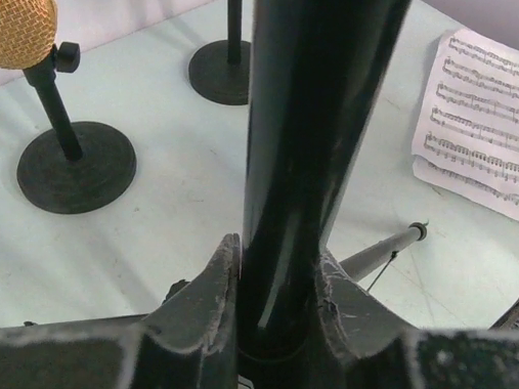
If the round-based holder located at (70, 186) gets towed away from the middle of the image, which side goes first, left or right?
Options: left | right
left
Where should a robot be, right or left of the round-based holder located at (70, 186), to push it away from the side edge of the picture it's nearest?
Options: left | right
left
